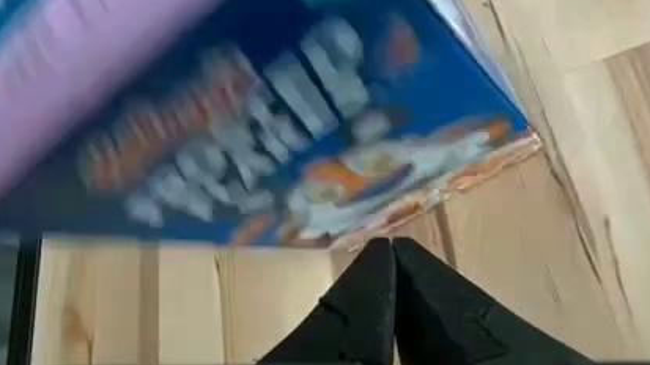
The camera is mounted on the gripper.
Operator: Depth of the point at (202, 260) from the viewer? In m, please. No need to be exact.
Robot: ~0.21 meters
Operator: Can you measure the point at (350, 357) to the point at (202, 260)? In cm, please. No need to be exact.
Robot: ~16 centimeters
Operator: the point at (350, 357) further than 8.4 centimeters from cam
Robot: No
